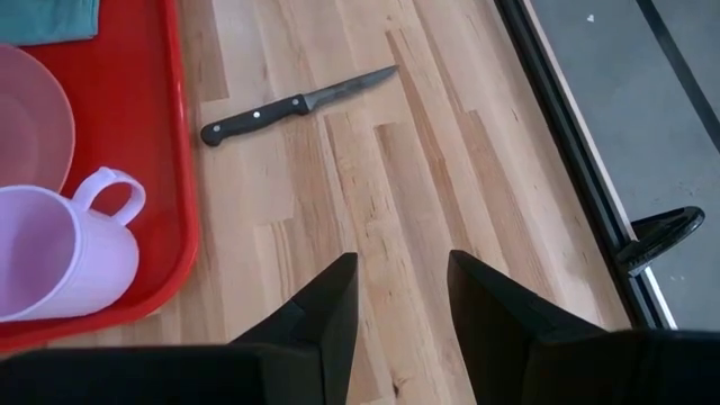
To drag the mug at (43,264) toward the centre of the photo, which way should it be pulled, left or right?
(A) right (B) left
(A)
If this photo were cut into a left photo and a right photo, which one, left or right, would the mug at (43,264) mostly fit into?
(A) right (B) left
(B)
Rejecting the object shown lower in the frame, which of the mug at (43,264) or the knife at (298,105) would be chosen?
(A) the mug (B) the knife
(B)
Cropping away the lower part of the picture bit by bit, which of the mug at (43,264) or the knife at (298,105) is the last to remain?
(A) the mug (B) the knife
(B)
